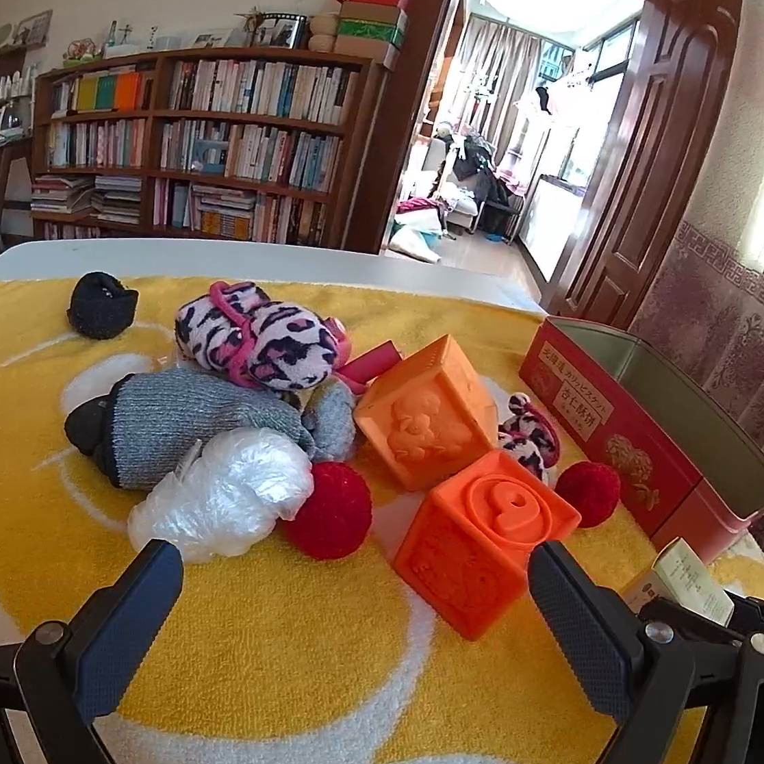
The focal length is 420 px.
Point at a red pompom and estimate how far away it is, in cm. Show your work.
Pixel: (331, 524)
Edges: (308, 555), (356, 472)
Size in the image = sqrt((356 - 308)^2 + (555 - 472)^2) = 96 px
Actual size: about 4.1 cm
Distance = focal length * actual size / size in the image = 420 * 4.1 / 96 = 17.9 cm
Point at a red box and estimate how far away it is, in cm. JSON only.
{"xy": [696, 481], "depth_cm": 19.8}
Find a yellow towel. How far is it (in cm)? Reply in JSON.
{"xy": [300, 691], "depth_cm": 13.1}
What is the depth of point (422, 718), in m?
0.130
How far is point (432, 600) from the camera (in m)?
0.171
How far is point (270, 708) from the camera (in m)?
0.124
